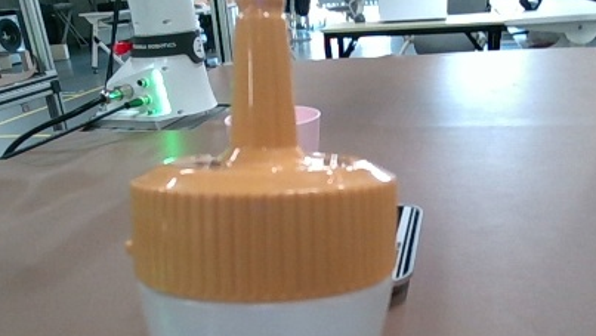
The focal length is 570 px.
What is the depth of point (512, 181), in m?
0.64
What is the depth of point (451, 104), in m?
1.01
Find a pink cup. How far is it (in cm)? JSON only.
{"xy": [308, 117], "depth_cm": 45.5}
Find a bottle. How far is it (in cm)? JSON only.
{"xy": [262, 247], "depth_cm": 9.1}
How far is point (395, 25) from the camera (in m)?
2.64
